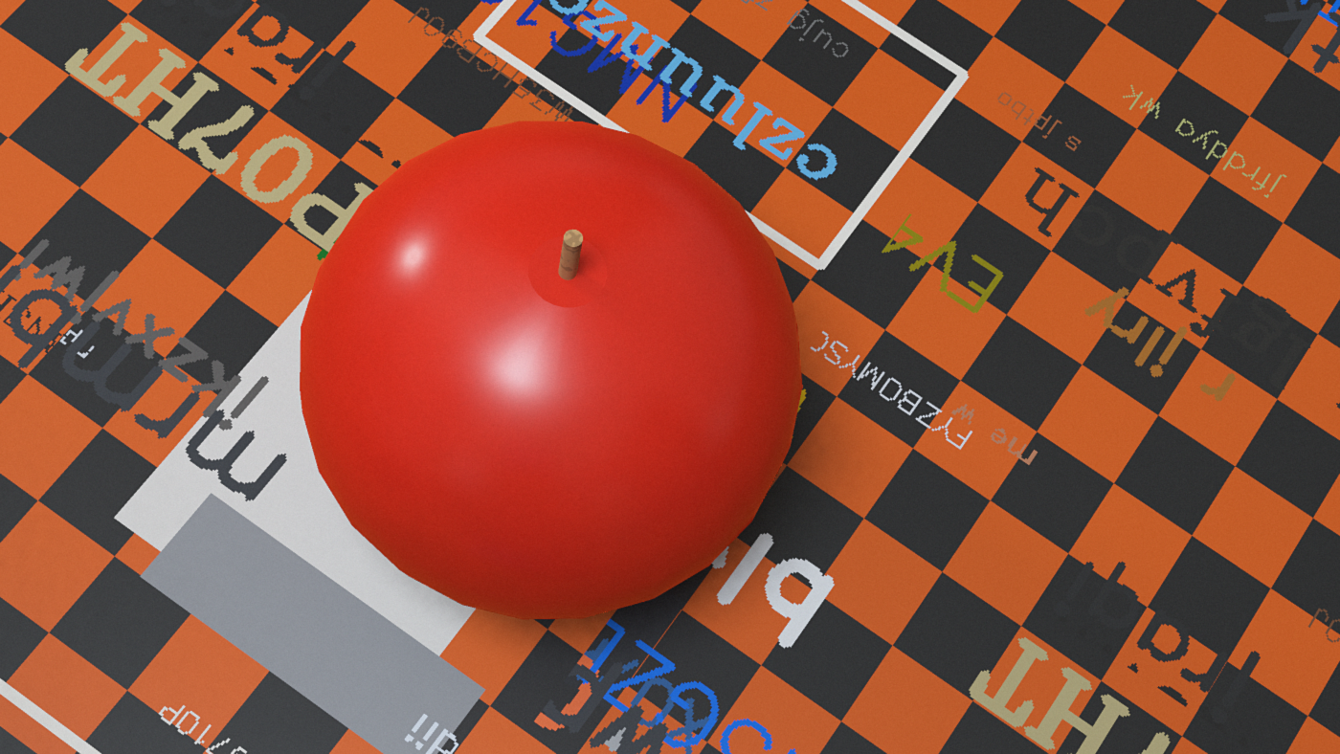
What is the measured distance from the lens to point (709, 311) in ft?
0.987

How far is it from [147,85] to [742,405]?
0.133 m

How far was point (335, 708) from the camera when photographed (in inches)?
13.31

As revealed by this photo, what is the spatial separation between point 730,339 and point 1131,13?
0.140 metres

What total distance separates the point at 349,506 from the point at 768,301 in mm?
65

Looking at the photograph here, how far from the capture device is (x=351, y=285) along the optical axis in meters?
0.304

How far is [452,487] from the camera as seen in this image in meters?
0.296

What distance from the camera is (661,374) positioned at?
0.295m

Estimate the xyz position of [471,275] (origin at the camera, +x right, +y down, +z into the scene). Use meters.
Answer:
(-0.026, -0.014, 0.296)

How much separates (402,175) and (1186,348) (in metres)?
0.143

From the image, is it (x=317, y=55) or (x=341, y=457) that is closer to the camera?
(x=341, y=457)

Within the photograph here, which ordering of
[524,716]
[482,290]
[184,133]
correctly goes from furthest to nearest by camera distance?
[184,133] > [524,716] > [482,290]

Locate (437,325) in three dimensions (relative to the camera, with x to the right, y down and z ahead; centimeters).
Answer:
(-3.1, -0.7, 29.5)

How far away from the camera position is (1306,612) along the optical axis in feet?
1.188

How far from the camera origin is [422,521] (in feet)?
0.988

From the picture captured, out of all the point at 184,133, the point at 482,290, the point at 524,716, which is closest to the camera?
the point at 482,290

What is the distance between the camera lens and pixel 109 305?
0.359m

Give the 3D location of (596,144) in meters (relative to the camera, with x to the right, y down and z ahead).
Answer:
(-0.010, -0.033, 0.311)

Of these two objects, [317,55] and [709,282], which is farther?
[317,55]

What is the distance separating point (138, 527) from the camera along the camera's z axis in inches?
13.60

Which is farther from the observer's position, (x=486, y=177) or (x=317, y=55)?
(x=317, y=55)

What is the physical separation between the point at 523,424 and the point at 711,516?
32 mm
